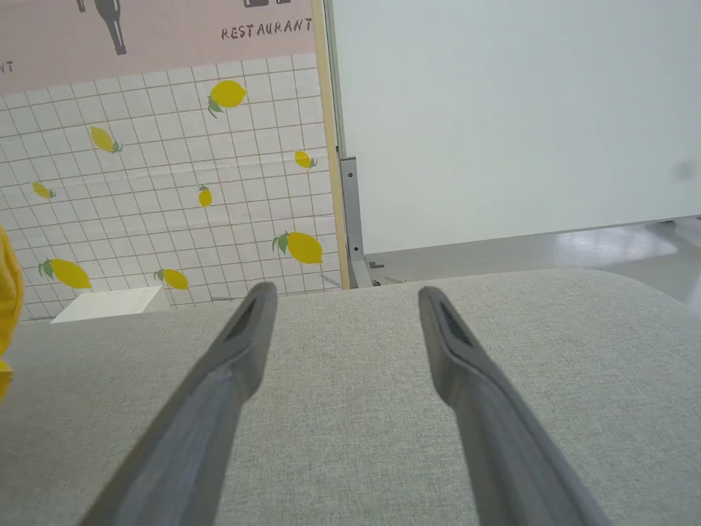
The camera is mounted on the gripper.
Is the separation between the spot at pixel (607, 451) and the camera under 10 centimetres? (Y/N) N.
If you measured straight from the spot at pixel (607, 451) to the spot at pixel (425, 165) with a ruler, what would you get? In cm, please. Approx. 84 centimetres.
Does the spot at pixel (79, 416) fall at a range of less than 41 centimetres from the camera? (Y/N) Y.
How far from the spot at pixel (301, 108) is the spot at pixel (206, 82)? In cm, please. Approx. 19 centimetres.
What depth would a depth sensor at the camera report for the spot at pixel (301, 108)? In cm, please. Approx. 72 centimetres.
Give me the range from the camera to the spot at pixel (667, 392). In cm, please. Approx. 24 centimetres.
